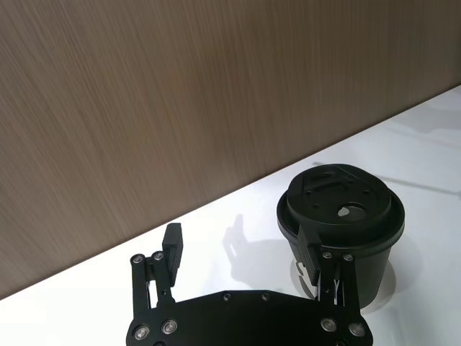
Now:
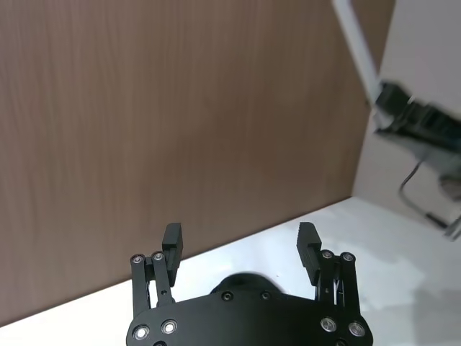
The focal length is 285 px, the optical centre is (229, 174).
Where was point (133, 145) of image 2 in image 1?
[172, 49]
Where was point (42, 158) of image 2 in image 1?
[82, 82]
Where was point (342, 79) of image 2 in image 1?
out of view
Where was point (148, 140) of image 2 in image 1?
[188, 39]
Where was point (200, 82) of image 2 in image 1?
out of view
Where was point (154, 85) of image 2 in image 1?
out of view
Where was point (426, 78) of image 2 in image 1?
out of view
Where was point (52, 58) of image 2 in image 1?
out of view
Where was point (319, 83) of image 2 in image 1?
out of view
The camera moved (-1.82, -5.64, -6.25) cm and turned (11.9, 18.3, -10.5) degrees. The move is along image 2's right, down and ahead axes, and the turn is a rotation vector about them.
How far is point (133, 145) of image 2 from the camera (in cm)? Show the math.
Match in image 1: (172, 49)
Lens distortion: small
With the camera's turn undone = (172, 49) rotated by (-11.9, -18.3, 10.5) degrees = (96, 88)
Shift in y = 88 - 145 = -57 px
Pixels from centre = 88 - 174 = -86 px
Depth = (focal length * move down - pixels from centre * move ahead) / shift = (285 * (-5.64) - (-86) * (-6.25)) / (-57) = (-1607.4 - 537.5) / (-57) = -2144.9 / (-57) = 37.6 cm
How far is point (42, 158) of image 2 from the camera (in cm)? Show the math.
Match in image 1: (82, 82)
Lens distortion: small
With the camera's turn undone = (82, 82) rotated by (-11.9, -18.3, 10.5) degrees = (-26, 92)
Shift in x = -26 - 42 = -68 px
Pixels from centre = -26 - 229 = -255 px
Depth = (focal length * move right - pixels from centre * move ahead) / shift = (285 * (-1.82) - (-255) * (-6.25)) / (-68) = (-518.7 - 1593.75) / (-68) = -2112.45 / (-68) = 31.1 cm
